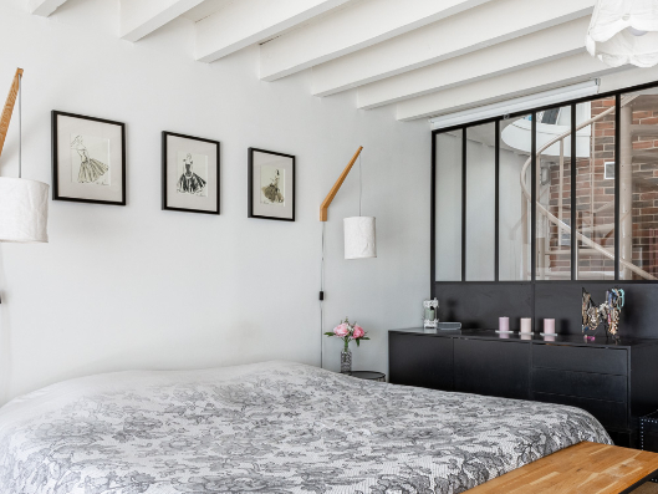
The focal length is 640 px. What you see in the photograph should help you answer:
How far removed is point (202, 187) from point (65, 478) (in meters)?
2.06

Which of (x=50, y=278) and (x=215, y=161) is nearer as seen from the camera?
(x=50, y=278)

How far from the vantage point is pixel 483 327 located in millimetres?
4898

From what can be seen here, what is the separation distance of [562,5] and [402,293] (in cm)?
258

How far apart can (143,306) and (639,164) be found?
3.20m

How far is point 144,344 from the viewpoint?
3.55 metres

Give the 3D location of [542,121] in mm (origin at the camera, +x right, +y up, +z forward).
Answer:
(1592, 922, 4637)

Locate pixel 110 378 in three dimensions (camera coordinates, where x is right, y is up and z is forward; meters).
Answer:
(-1.02, -0.63, 3.10)

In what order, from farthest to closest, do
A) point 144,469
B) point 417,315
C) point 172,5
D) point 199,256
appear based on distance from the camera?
point 417,315 > point 199,256 > point 172,5 > point 144,469

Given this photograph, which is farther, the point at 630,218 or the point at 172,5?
the point at 630,218

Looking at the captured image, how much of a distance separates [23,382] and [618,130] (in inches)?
151

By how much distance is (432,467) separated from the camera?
199 centimetres

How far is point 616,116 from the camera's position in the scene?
13.7 ft

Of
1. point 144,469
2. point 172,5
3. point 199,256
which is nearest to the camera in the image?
point 144,469

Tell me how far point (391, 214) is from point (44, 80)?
2551mm

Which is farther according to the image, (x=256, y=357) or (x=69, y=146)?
(x=256, y=357)

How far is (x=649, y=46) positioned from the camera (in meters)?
2.23

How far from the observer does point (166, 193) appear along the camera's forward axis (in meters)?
3.70

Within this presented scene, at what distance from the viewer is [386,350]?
16.1ft

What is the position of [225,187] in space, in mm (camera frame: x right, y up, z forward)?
(-610, 351, 3994)

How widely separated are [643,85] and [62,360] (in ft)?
12.4

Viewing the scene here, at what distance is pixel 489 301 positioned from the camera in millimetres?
4864

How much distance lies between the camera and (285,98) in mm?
4376
